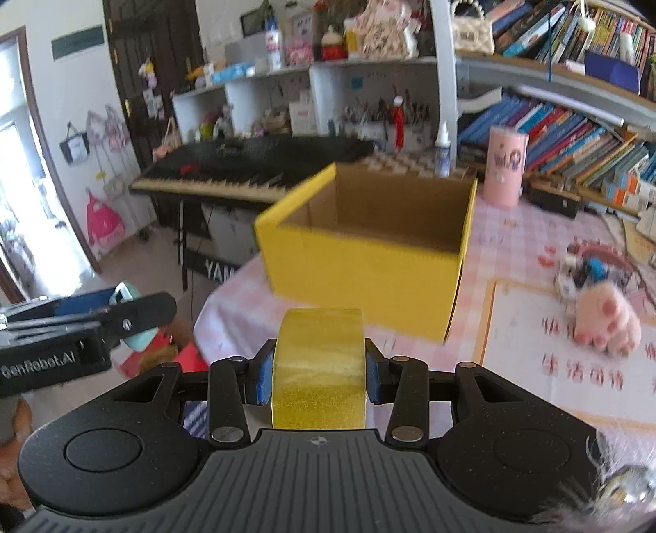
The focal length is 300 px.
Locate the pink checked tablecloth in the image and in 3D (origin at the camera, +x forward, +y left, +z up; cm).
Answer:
[513,246], at (44.2, -33.4, 4.4)

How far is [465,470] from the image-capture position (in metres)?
0.04

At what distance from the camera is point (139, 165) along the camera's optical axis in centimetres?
209.5

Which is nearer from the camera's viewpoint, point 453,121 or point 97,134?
point 453,121

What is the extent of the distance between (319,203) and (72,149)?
2.20 metres

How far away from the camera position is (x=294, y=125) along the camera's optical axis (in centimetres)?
97.1

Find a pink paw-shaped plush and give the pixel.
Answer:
(607, 324)

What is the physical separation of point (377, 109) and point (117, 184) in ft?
6.84

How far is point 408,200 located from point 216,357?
42.2 cm

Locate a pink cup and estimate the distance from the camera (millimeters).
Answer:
(506, 166), 493 millimeters

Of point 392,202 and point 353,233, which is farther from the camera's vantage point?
point 353,233

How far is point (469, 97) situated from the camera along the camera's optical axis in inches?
23.06

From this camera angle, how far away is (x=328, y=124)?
91.0cm

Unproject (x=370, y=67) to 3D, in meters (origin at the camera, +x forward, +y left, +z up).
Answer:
(0.876, -0.188, 0.705)

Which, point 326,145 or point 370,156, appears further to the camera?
point 326,145

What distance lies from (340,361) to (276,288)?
30.8cm

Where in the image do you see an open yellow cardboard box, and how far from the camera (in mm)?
[369, 262], 300 mm

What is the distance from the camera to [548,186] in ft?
1.64

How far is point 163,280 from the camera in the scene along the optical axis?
5.855 feet

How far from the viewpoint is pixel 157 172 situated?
104.8cm

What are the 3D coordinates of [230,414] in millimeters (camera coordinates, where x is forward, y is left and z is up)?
(63, 20, -33)
